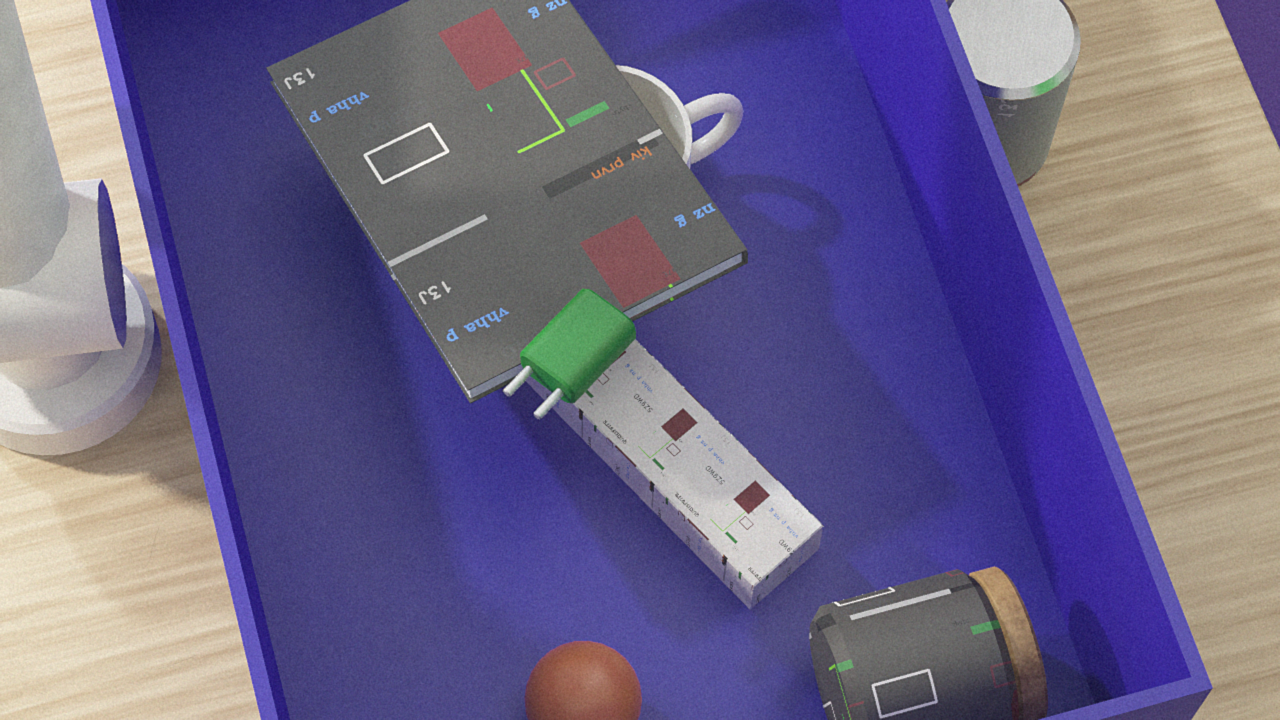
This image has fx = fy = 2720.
<question>nearer the camera? point (750, 377) or point (1162, 696)</question>
<answer>point (1162, 696)</answer>
<question>From the camera, how far is the charger near (575, 349)?</question>
<answer>1.28 m</answer>
<question>How far is the jar near (930, 652) away from the charger near (575, 349)?</question>
<answer>0.22 m</answer>
<question>Measure the straight-line distance from point (643, 298) to point (1162, 696).</question>
<answer>0.32 m</answer>
